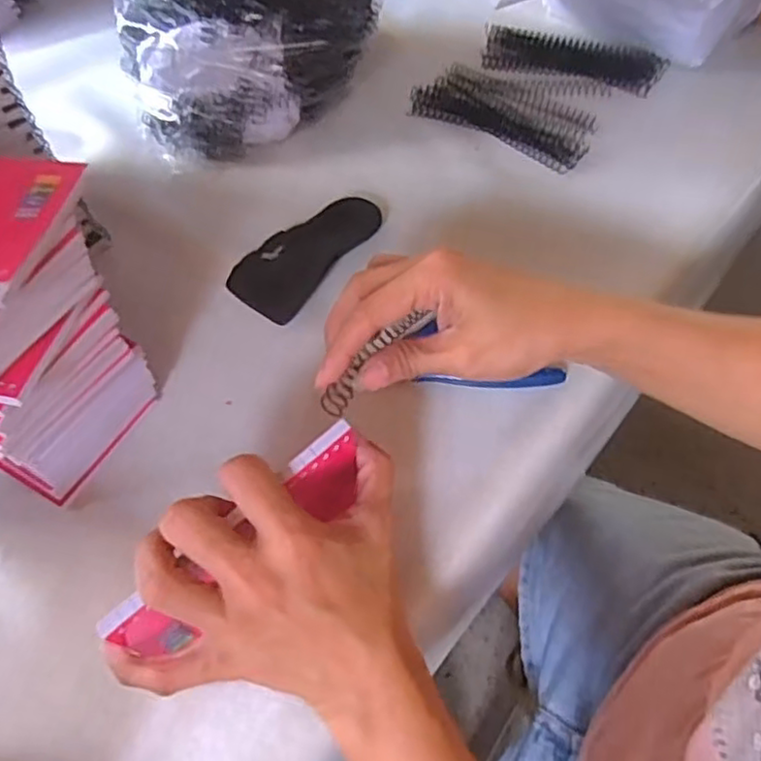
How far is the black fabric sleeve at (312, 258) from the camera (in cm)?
48.1
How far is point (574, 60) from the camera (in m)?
0.599
